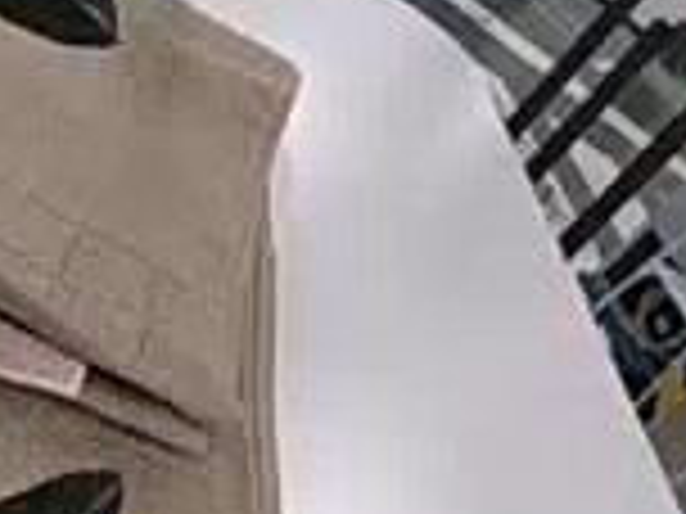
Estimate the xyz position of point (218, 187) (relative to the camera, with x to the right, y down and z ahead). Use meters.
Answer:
(-0.047, -0.028, 0.398)

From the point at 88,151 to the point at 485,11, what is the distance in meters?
5.76

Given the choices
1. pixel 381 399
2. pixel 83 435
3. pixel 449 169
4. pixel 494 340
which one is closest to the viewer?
pixel 83 435

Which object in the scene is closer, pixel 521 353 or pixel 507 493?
pixel 507 493

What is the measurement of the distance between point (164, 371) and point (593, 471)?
0.831 feet

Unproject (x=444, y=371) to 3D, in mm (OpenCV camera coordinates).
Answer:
(48, 53, 449)

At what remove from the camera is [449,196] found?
2.048 ft

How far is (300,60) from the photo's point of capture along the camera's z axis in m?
0.63

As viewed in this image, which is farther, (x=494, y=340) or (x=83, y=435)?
(x=494, y=340)

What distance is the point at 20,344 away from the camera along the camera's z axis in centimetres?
27.3

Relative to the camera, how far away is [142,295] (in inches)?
12.57

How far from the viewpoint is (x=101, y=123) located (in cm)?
37.6

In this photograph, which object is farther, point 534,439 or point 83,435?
point 534,439

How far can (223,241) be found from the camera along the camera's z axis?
1.225ft

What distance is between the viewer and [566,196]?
4.06 meters

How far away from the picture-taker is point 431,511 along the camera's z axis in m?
0.36

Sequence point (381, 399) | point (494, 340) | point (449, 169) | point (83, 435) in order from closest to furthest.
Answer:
1. point (83, 435)
2. point (381, 399)
3. point (494, 340)
4. point (449, 169)

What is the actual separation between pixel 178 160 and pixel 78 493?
22.7 centimetres

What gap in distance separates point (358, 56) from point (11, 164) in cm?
42.0

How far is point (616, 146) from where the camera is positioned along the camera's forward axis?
547.8 centimetres

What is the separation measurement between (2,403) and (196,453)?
2.10 inches

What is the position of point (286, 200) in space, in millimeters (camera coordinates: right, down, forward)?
(-25, -27, 476)

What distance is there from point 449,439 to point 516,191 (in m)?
0.34
